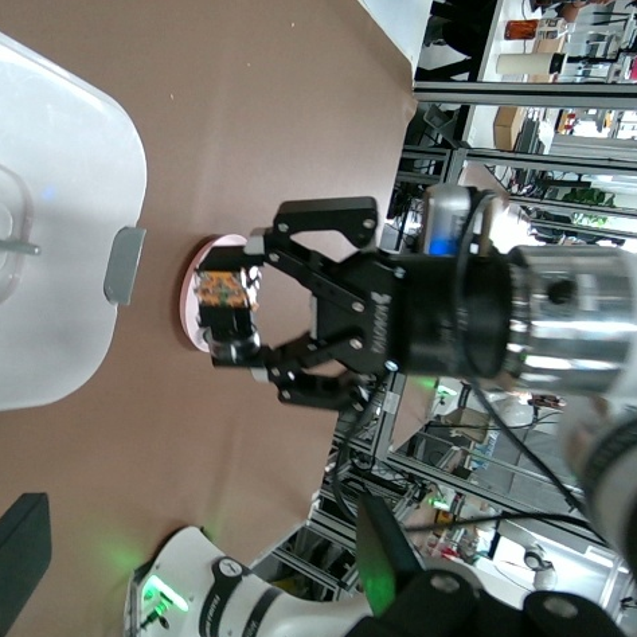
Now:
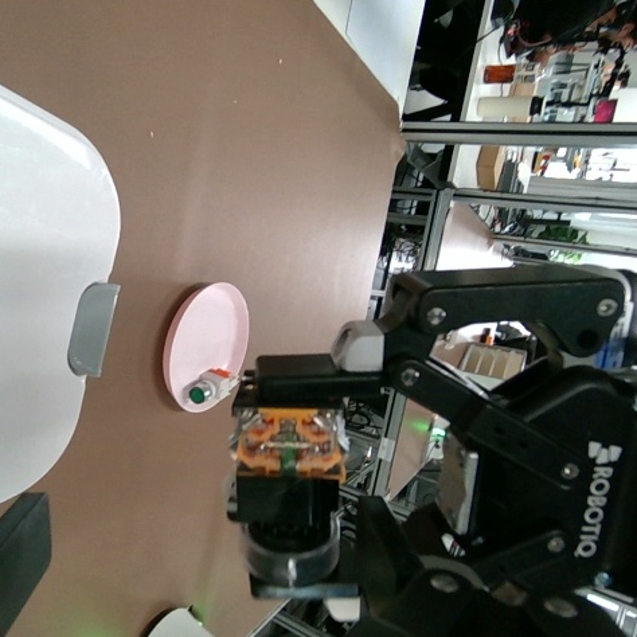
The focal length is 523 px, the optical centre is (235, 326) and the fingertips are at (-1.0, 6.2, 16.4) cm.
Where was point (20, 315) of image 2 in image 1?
[68, 250]
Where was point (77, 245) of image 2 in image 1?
[112, 195]
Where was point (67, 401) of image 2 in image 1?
[103, 322]
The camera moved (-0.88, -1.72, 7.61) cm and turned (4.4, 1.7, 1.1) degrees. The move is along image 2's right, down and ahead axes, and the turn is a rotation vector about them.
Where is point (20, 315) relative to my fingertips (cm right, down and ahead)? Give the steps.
In image 1: (68, 250)
Lens distortion: small
Corrected for the turn = (68, 250) rotated by (-4.4, -1.7, -1.1) degrees = (51, 293)
Disparity in x = 51 − 20 = 31 px
Pixels from centre = 51 − 235 = -184 px
Depth = (focal length × move right − pixels from centre × move ahead) / disparity = (523 × (-0.88) − (-184) × 7.61) / 31 = (-460.24 − (-1400.24)) / 31 = 940 / 31 = 30.3 cm
Right of the camera = (x − centre x) × depth / focal length = (20 − 235) × 30.3 / 523 = -12.5 cm
Down from the camera = (y − centre y) × depth / focal length = (315 − 326) × 30.3 / 523 = -0.6 cm
Offset = (right, down, depth) − fingertips = (-12.5, -0.6, 30.3) − (-1.0, 6.2, 16.4) = (-11.5, -6.8, 13.9) cm
Between the fingers? no
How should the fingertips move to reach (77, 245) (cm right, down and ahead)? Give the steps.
In image 1: (112, 195)
Lens distortion: small
Corrected for the turn = (112, 195) rotated by (-4.4, -1.7, -1.1) degrees = (96, 239)
Disparity in x = 96 − 77 = 19 px
Pixels from centre = 96 − 235 = -139 px
Depth = (focal length × move right − pixels from centre × move ahead) / disparity = (523 × (-0.88) − (-139) × 7.61) / 19 = (-460.24 − (-1057.79)) / 19 = 597.55 / 19 = 31.4 cm
Right of the camera = (x − centre x) × depth / focal length = (77 − 235) × 31.4 / 523 = -9.5 cm
Down from the camera = (y − centre y) × depth / focal length = (245 − 326) × 31.4 / 523 = -4.9 cm
Offset = (right, down, depth) − fingertips = (-9.5, -4.9, 31.4) − (-1.0, 6.2, 16.4) = (-8.5, -11.1, 15.0) cm
Between the fingers? no
